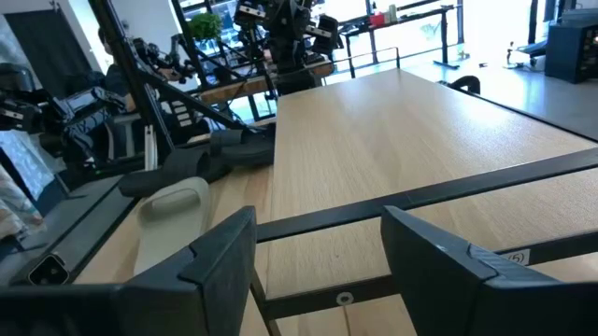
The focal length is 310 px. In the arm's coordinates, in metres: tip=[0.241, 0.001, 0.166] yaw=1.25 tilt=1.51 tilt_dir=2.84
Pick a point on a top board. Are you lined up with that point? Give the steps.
Top board: pixel (402, 140)
Going straight down, the gripper lands at: (345, 295)
Error right in the picture ≈ 0.067 m
Error up in the picture ≈ 0.147 m
Picture right, in the arm's axes = (cos(yaw), sin(yaw)) = (cos(1.25), sin(1.25)) = (0.315, 0.949)
Picture up, in the arm's axes = (-sin(yaw), cos(yaw)) = (-0.949, 0.315)
Move = error right · picture right + error up · picture up = 0.067 · (0.315, 0.949) + 0.147 · (-0.949, 0.315) = (-0.118, 0.110) m
Goal = tip + move = (0.241, 0.001) + (-0.118, 0.110) = (0.123, 0.111) m
Distance to move = √((-0.118)² + 0.110²) = 0.161 m
Lined up (within 0.02 m)? 0.161 ≥ 0.02, so no
